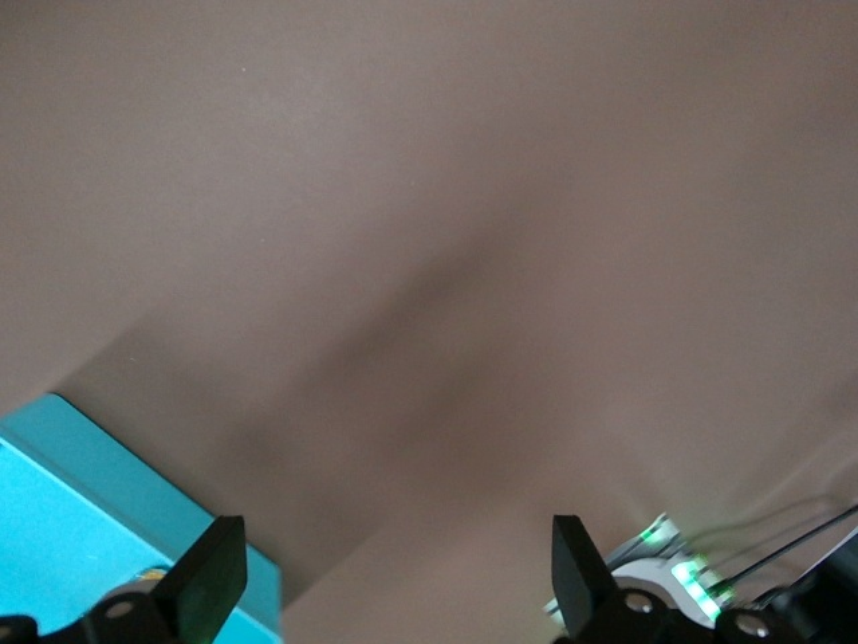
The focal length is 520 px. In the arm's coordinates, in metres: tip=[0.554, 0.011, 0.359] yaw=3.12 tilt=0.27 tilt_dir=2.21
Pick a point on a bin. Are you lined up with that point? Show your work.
Bin: at (81, 485)
Going straight down, the gripper lands at: (358, 283)
Error right in the image ~ -0.233 m
Error up in the image ~ -0.130 m
Image right, in the arm's axes = (cos(yaw), sin(yaw)) = (cos(3.12), sin(3.12)) = (-1.000, 0.022)
Image up, in the arm's axes = (-sin(yaw), cos(yaw)) = (-0.022, -1.000)
Move = error right * image right + error up * image up = -0.233 * (-1.000, 0.022) + (-0.130) * (-0.022, -1.000) = (0.236, 0.125) m
Target = tip + move = (0.554, 0.011) + (0.236, 0.125) = (0.790, 0.136) m
Length of the move = sqrt(0.236**2 + 0.125**2) = 0.267 m
Lined up (within 0.02 m)? 0.267 >= 0.02, so no
